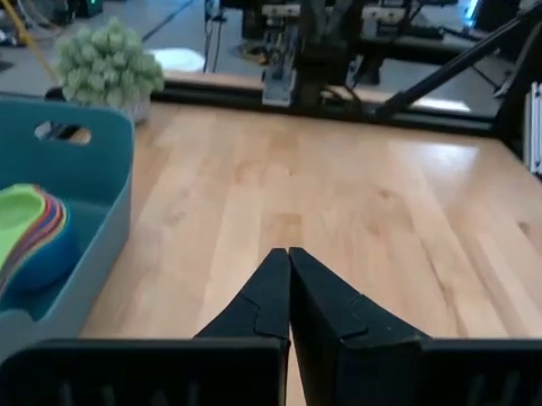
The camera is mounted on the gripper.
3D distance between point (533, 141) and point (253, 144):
46.9 cm
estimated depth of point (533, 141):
62.6 cm
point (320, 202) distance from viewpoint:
47.5 cm
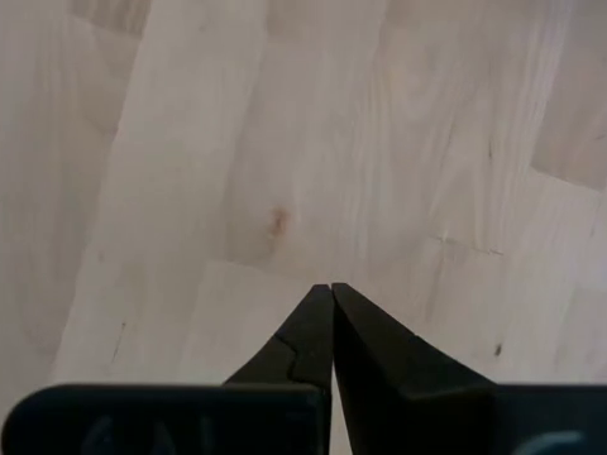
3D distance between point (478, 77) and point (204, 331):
17.1 cm
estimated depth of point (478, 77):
19.4 cm
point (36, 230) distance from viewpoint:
15.4 cm
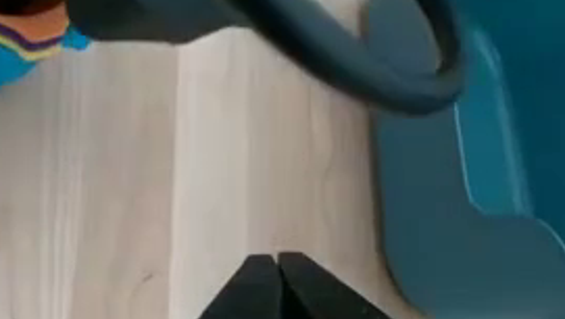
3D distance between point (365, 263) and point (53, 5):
23.4 cm
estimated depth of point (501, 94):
55.5 cm
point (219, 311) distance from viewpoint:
8.1 cm
